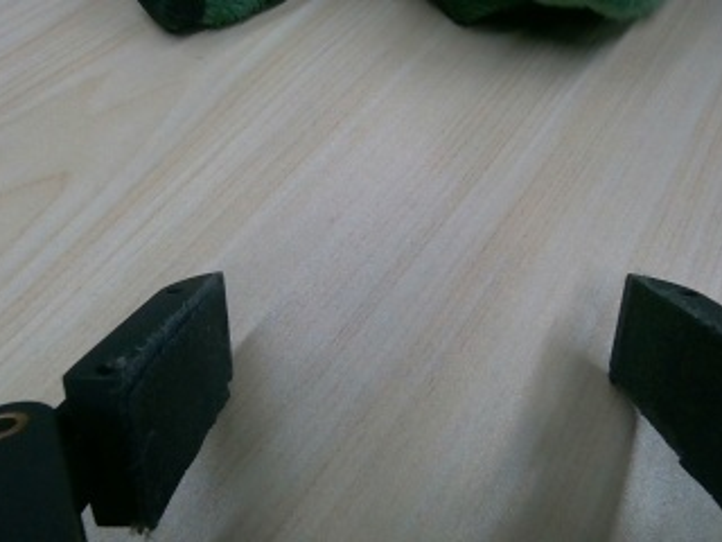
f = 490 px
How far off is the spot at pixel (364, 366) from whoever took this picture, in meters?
It's roughly 0.104 meters from the lens.
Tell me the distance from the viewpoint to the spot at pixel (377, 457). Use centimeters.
The spot at pixel (377, 457) sits about 9.5 centimeters away.
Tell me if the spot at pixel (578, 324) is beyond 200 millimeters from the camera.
no
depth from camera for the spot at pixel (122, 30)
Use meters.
The spot at pixel (122, 30) sits about 0.158 meters away.
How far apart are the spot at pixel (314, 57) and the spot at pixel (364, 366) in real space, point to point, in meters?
About 0.098 meters.
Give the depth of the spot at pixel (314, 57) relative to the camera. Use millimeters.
Its depth is about 150 millimeters.
